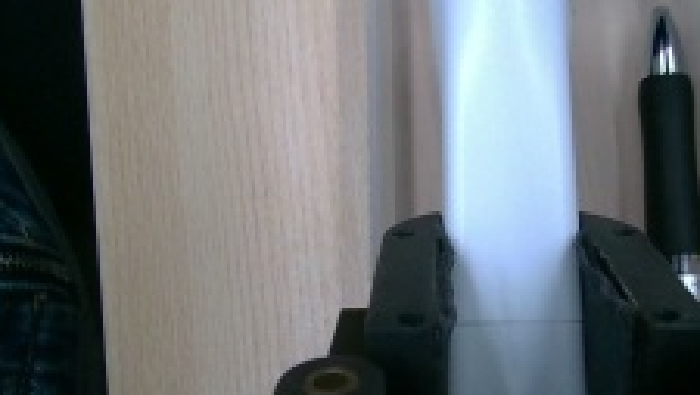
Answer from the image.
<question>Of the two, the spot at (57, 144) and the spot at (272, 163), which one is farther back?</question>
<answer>the spot at (57, 144)</answer>
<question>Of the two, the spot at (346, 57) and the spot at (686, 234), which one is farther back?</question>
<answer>the spot at (346, 57)</answer>
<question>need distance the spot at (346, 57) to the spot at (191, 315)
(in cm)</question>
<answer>7.0cm</answer>
